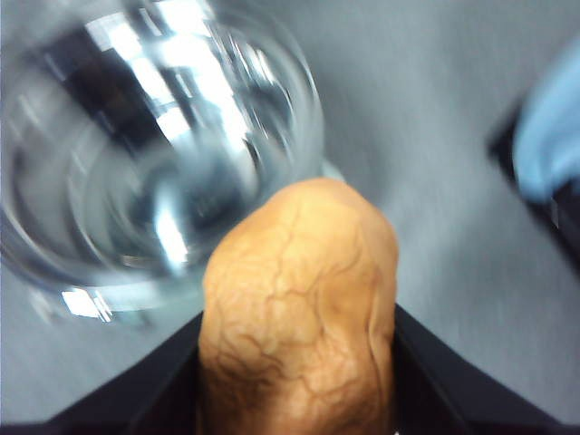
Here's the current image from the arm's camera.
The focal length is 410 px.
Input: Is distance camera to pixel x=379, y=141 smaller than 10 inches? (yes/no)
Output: no
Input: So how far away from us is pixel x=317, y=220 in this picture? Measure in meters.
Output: around 0.09 meters
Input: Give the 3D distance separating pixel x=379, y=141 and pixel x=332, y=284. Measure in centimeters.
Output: around 35 centimeters
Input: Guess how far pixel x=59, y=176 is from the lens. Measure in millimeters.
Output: around 336 millimeters
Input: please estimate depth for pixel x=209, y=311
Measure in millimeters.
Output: around 92 millimeters
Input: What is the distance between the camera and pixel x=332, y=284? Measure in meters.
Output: around 0.09 meters
